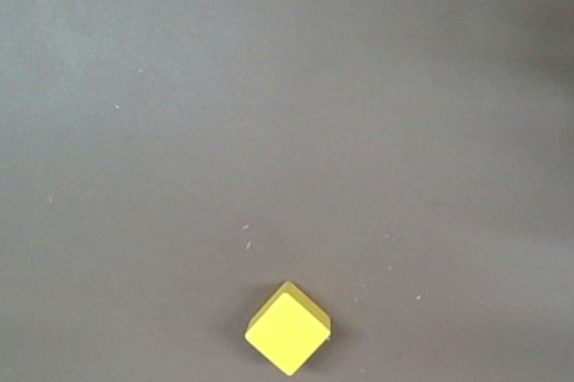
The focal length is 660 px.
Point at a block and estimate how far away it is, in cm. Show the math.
Location: (288, 328)
Edges: (263, 305), (313, 351)
Span in pixels = sqrt((313 - 263)^2 + (351 - 305)^2) = 68 px
Actual span ≈ 5.3 cm
Depth = focal length * actual span / span in pixels = 660 * 5.3 / 68 = 51.4 cm
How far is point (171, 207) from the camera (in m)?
0.55
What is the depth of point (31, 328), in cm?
56.8
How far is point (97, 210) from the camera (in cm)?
54.8
